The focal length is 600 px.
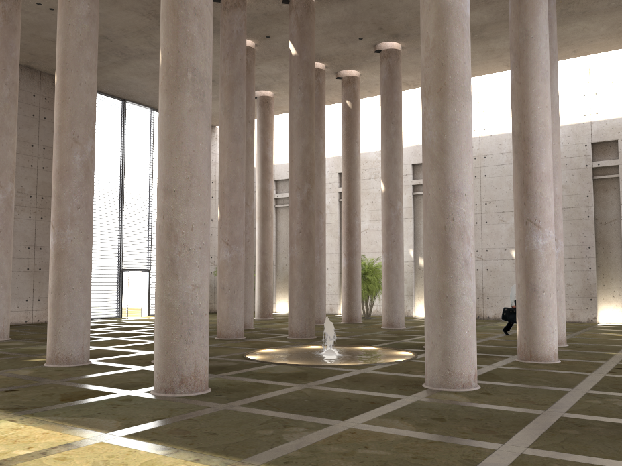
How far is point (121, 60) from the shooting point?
2392 cm

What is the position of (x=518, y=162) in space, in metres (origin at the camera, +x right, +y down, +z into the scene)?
(4.36, -1.48, 12.44)

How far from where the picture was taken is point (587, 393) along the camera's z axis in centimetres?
861

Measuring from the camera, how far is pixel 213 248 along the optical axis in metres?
33.4

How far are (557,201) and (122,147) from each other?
68.0 ft

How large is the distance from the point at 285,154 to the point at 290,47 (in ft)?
48.5

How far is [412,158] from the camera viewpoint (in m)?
28.7

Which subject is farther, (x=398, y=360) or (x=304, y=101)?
(x=304, y=101)

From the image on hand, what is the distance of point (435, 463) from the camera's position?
5276 mm

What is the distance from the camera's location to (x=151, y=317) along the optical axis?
28.6 m

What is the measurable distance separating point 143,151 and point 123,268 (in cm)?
587

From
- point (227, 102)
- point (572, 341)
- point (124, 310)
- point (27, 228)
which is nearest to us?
point (572, 341)

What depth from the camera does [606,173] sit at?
24.1m

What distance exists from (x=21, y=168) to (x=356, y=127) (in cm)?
1373

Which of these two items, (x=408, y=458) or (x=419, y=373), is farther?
(x=419, y=373)

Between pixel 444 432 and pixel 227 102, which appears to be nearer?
pixel 444 432

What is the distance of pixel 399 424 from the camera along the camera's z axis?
674 centimetres

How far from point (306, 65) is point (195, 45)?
30.9 ft

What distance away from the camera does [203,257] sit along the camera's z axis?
891cm

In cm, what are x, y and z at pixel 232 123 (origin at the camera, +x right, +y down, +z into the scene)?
(-233, -327, 1779)

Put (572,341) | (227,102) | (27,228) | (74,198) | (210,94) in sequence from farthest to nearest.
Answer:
1. (27,228)
2. (227,102)
3. (572,341)
4. (74,198)
5. (210,94)

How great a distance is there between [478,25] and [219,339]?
13677 mm

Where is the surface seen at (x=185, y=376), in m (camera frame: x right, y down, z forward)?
(-1.81, 2.07, 8.59)
